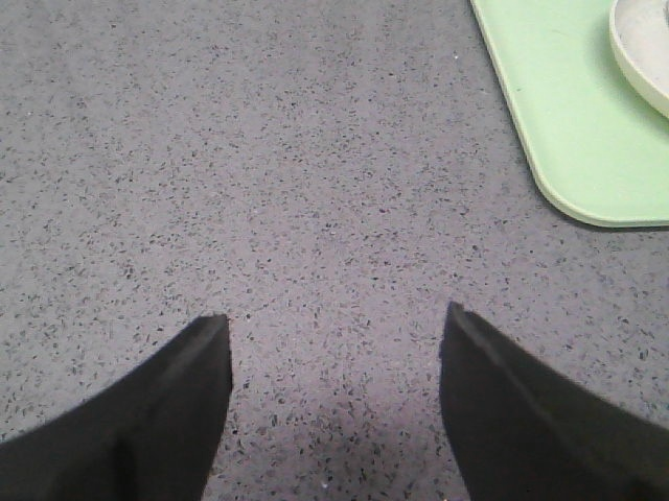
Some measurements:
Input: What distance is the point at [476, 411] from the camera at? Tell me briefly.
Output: It's 96 mm away.
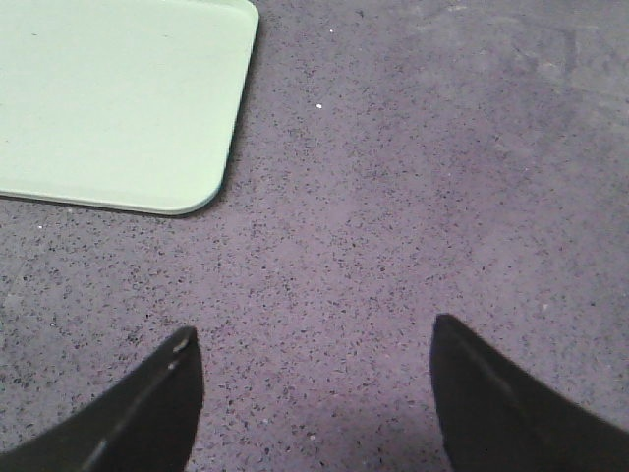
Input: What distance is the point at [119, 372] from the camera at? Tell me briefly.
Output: It's 284 mm away.
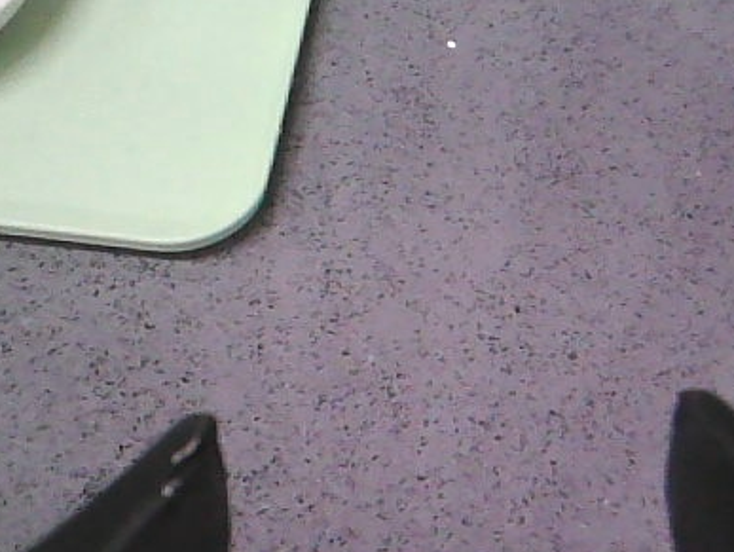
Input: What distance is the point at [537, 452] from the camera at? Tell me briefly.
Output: It's 320 mm away.
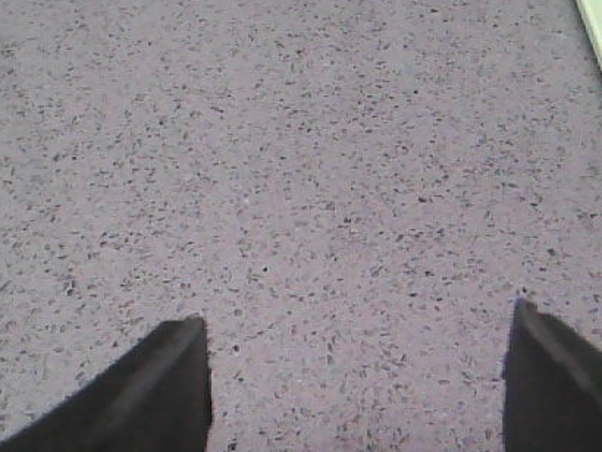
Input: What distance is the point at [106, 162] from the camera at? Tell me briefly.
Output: It's 303 mm away.
